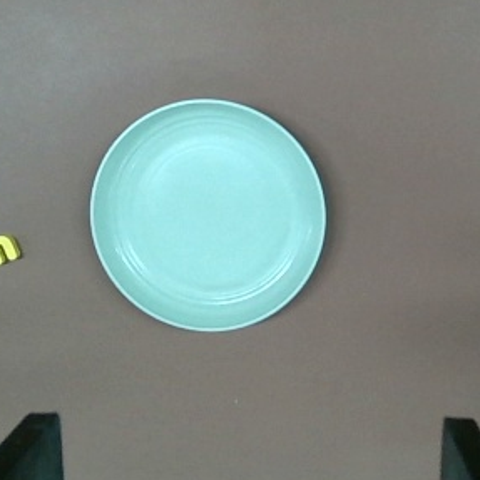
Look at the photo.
Q1. is the blue plate at (208, 203) thinner than 400 mm across
True or false?
A1. true

Q2. Find the distance between the blue plate at (208, 203) and the camera. Answer in millimeters. Digits only.
A2. 563

